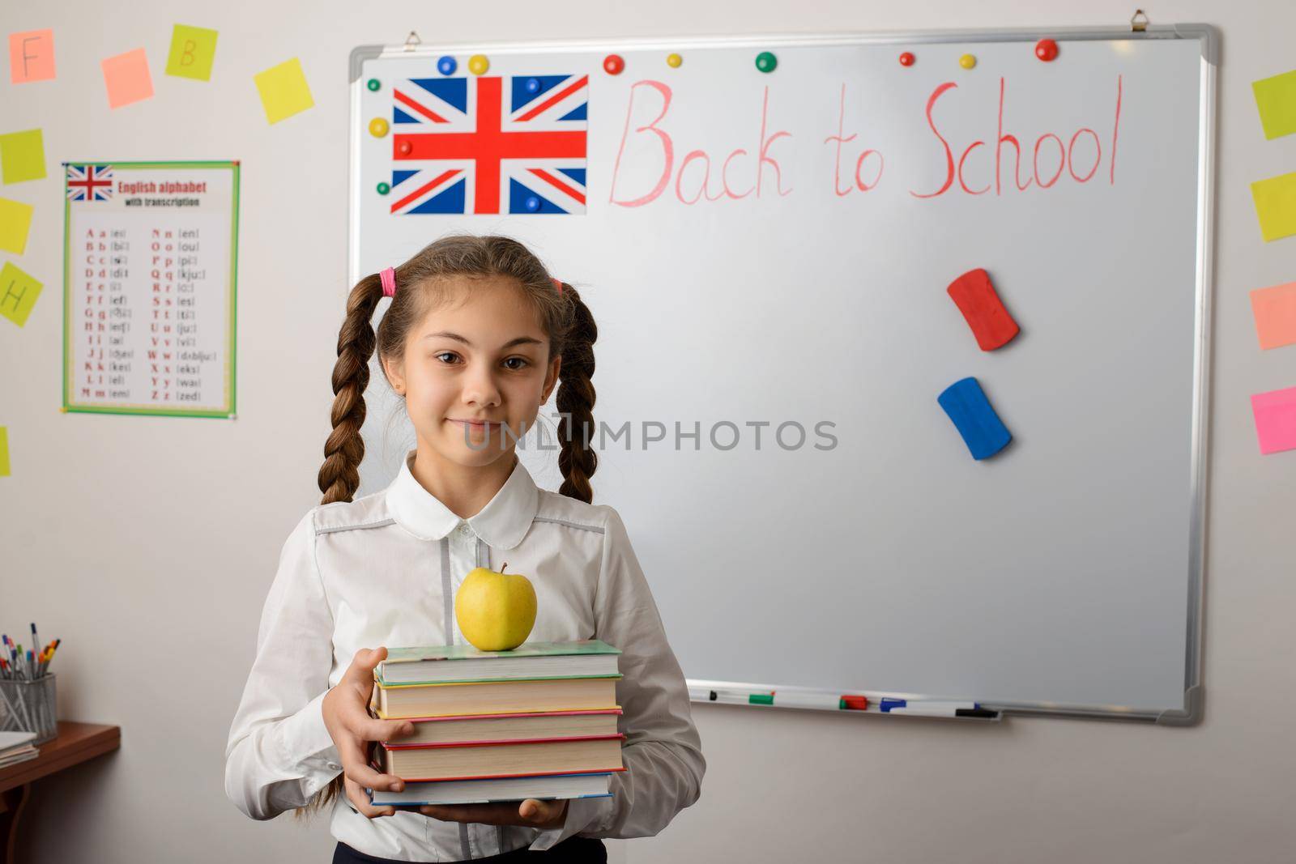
### What is the depth value of the yellow apple at 496,609? Round it.
About 1.4 metres.

### The blue magnet eraser at 975,417 vs the book with green cover at 498,662: is the first one nearer the camera? Reply YES or NO.
NO.

### How far does the whiteboard at 881,349 lie from the point of view of this shot? Round it.
About 2.3 metres.

### How much farther from the camera is the point at 1179,429 than the point at 492,541? Round it.
About 0.6 metres.

### does the camera sit more than 1 metre from the point at 164,82
Reply YES or NO.
YES.

